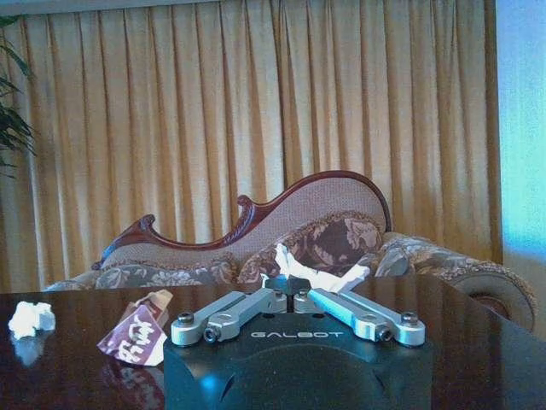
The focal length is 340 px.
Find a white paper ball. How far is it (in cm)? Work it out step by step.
Pixel: (31, 318)
Opposite edges: (26, 301), (34, 335)
Apparent size = sqrt((34 - 26)^2 + (335 - 301)^2) = 35 px
Physical size ≈ 5.4 cm
Depth = focal length * physical size / apparent size = 340 * 5.4 / 35 = 52.5 cm
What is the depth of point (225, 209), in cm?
244.7
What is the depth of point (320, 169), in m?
2.45
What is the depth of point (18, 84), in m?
2.41
